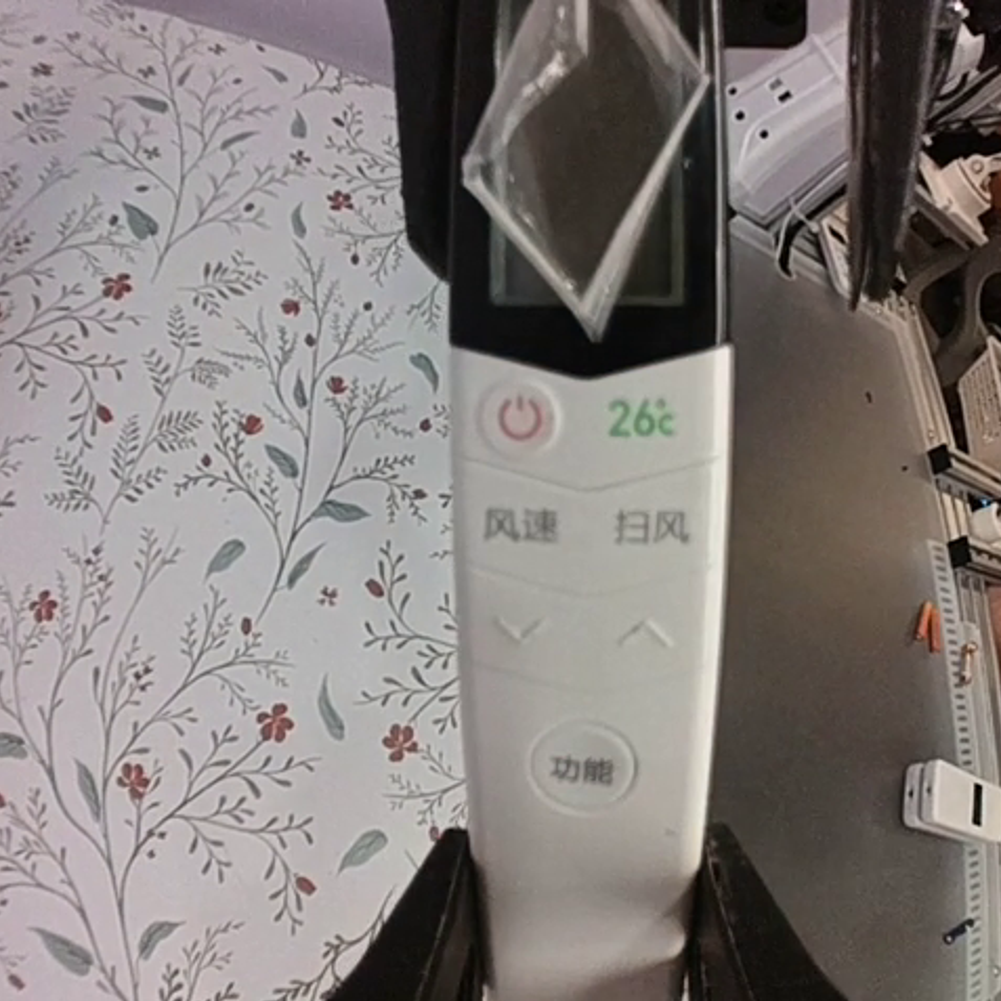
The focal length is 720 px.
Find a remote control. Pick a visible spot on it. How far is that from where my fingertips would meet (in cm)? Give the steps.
Where the fingertips would meet: at (583, 863), depth ≈ 9.3 cm
Remote control: at (590, 445), depth ≈ 6.9 cm
Forward = object depth - fingertip depth = 6.9 - 9.3 = -2.4 cm
Right of the fingertips ≈ 0.1 cm
Down from the fingertips ≈ -5.7 cm
Straight-line distance = sqrt(forward^2 + right^2 + down^2) = sqrt((-2.4)^2 + 0.1^2 + (-5.7)^2) = 6.2 cm
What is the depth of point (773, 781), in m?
0.45
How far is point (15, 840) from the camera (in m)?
0.21
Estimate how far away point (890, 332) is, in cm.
79.8
